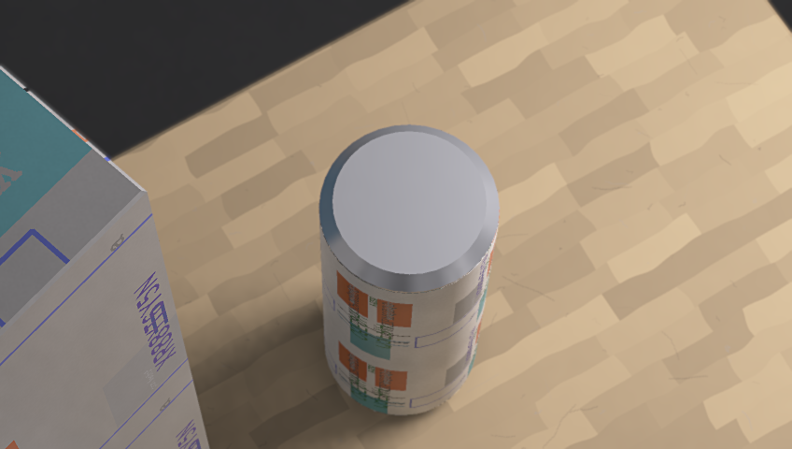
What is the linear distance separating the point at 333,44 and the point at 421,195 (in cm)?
17.9

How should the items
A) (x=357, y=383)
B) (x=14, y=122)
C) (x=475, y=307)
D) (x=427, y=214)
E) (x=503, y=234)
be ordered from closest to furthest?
(x=14, y=122)
(x=427, y=214)
(x=475, y=307)
(x=357, y=383)
(x=503, y=234)

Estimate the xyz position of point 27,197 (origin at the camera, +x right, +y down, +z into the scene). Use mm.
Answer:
(-76, -6, 432)

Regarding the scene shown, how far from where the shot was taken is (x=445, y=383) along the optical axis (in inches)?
27.48

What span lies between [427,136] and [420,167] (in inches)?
0.41

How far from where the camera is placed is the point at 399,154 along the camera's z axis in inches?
24.10

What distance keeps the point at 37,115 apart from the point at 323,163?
32.2 centimetres

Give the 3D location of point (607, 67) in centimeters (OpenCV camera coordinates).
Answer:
(7.9, -5.8, 77.3)

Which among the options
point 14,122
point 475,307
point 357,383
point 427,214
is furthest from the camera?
point 357,383

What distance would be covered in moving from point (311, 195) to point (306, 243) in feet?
0.062

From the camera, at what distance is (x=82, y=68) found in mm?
1545

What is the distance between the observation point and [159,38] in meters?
1.556

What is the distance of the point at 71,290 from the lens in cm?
43.7

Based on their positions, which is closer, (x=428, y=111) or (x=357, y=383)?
(x=357, y=383)

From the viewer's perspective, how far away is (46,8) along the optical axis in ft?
5.128

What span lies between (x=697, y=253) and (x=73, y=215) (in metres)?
0.361

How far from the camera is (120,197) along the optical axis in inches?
17.01

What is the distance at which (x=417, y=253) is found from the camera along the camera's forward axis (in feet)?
1.971

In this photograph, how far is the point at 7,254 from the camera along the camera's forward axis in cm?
42.7

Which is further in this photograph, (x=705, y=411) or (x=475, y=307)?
(x=705, y=411)

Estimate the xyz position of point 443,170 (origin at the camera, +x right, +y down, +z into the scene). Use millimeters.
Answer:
(14, -16, 611)

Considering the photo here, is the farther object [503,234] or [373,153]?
[503,234]

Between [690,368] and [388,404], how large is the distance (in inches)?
4.30
